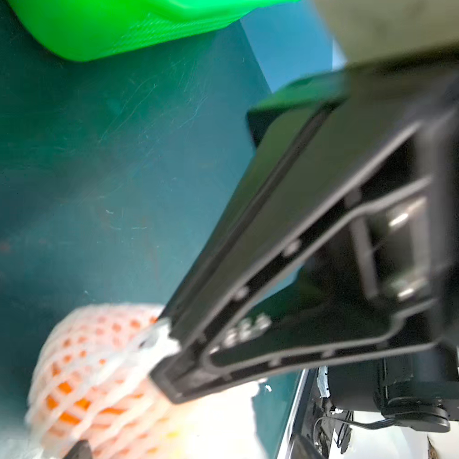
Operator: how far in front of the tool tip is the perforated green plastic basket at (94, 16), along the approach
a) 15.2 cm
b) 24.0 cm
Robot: a
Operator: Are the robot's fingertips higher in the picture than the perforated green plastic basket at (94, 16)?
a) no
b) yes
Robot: a
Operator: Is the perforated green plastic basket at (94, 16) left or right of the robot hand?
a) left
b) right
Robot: a
